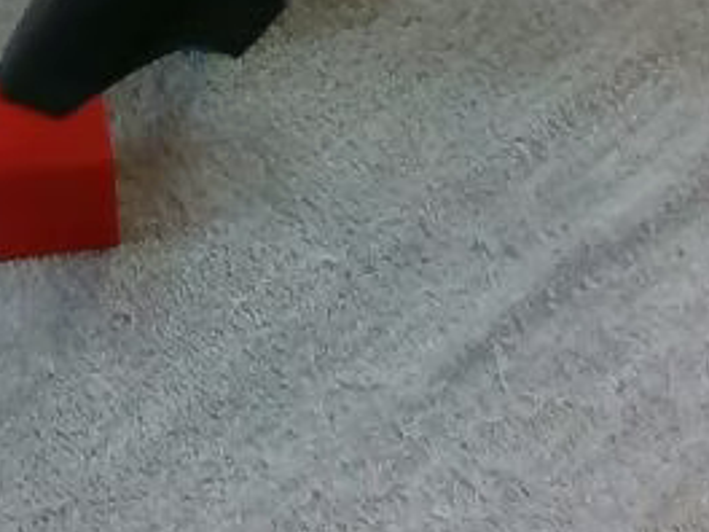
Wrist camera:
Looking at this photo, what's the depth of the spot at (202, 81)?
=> 53.2cm.
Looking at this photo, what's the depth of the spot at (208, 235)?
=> 49.0cm.
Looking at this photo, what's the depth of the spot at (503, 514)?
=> 43.3cm.
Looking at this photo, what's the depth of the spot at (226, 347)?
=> 46.4cm.
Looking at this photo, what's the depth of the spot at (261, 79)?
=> 53.4cm.
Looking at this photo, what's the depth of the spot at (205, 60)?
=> 53.9cm.
